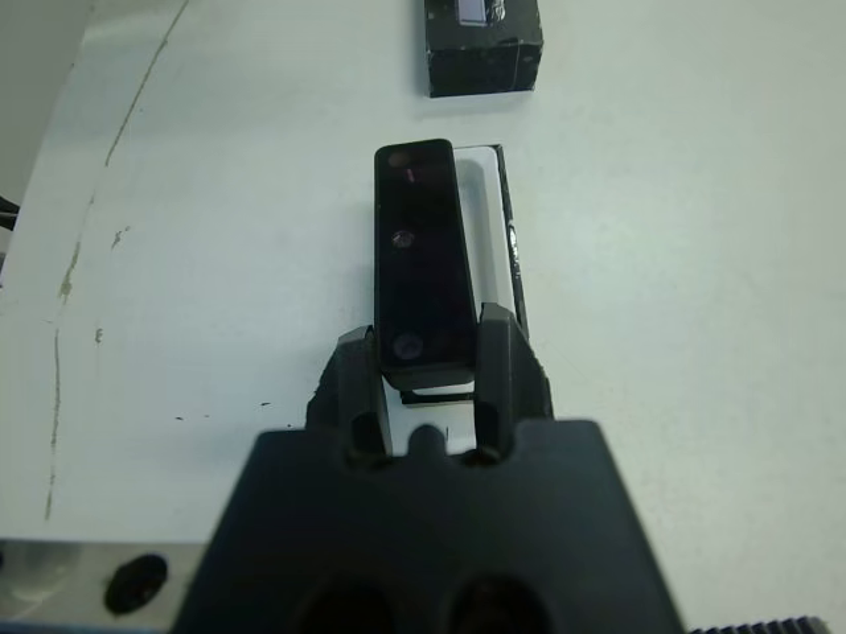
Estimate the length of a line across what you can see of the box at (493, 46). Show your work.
Real size ≈ 5.1 cm
Edge pixels: (427, 48), (542, 45)
Apparent size = √((542 - 427)² + (48 - 45)²) = 115 px
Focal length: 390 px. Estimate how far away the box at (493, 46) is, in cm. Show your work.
Depth = focal length × real size / apparent size = 390 × 5.1 / 115 = 17.3 cm
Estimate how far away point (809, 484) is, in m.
0.144
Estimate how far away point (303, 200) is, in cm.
18.5
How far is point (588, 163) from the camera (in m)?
0.183
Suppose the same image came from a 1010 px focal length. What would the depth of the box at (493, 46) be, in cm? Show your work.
Depth = focal length × real size / apparent size = 1010 × 5.1 / 115 = 44.8 cm
